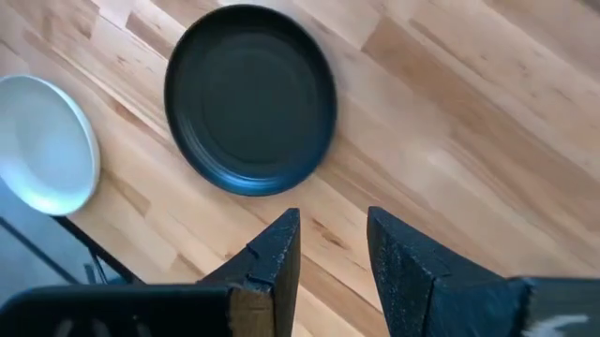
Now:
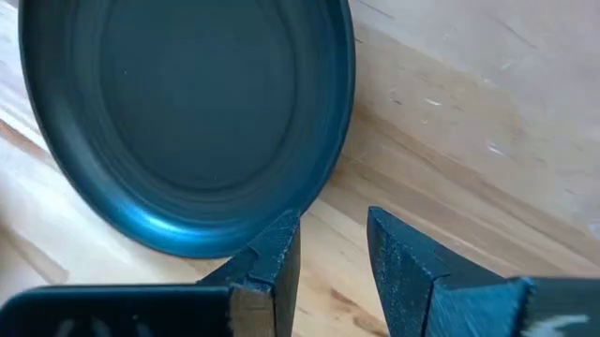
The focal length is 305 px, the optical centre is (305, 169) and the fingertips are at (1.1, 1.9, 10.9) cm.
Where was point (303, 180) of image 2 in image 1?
[305, 162]
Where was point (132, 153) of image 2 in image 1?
[213, 137]
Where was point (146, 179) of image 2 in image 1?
[219, 151]
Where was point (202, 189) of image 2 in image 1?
[250, 160]
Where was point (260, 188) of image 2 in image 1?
[282, 164]
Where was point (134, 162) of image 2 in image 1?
[213, 142]
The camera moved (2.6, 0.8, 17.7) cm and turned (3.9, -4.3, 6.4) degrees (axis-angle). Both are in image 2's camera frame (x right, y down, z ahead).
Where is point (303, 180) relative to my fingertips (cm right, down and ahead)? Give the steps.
Match in image 1: (305, 162)
Lens distortion: small
Corrected for the turn = (305, 162) rotated by (-3.9, 4.3, -6.4) degrees = (328, 182)
Parallax in x = 328 - 303 = 25 px
Pixels from centre = 328 - 305 = 23 px
Depth = (focal length * move right - pixels from centre * move ahead) / parallax = (305 * 2.6 - 23 * 17.7) / 25 = (793 - 407.1) / 25 = 385.9 / 25 = 15.4 cm
Right of the camera = (x - centre x) * depth / focal length = (303 - 305) * 15.4 / 305 = -0.1 cm
Down from the camera = (y - centre y) * depth / focal length = (180 - 169) * 15.4 / 305 = 0.6 cm
From the fingertips = (right, down, depth) - fingertips = (-0.1, 0.6, 15.4) - (1.1, 1.9, 10.9) = (-1.2, -1.3, 4.5) cm
Between the fingers? no
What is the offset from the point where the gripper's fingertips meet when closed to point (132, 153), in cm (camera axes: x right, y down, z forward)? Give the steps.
Match in image 1: (213, 137)
Lens distortion: small
Corrected for the turn = (213, 137) rotated by (-3.9, 4.3, -6.4) degrees = (236, 167)
Parallax in x = 236 - 132 = 104 px
Pixels from centre = 236 - 305 = -69 px
Depth = (focal length * move right - pixels from centre * move ahead) / parallax = (305 * 2.6 - (-69) * 17.7) / 104 = (793 - (-1221.3)) / 104 = 2014.3 / 104 = 19.4 cm
Right of the camera = (x - centre x) * depth / focal length = (132 - 305) * 19.4 / 305 = -11.0 cm
Down from the camera = (y - centre y) * depth / focal length = (153 - 169) * 19.4 / 305 = -1.0 cm
From the fingertips = (right, down, depth) - fingertips = (-11.0, -1.0, 19.4) - (1.1, 1.9, 10.9) = (-12.1, -2.9, 8.5) cm
Between the fingers? no
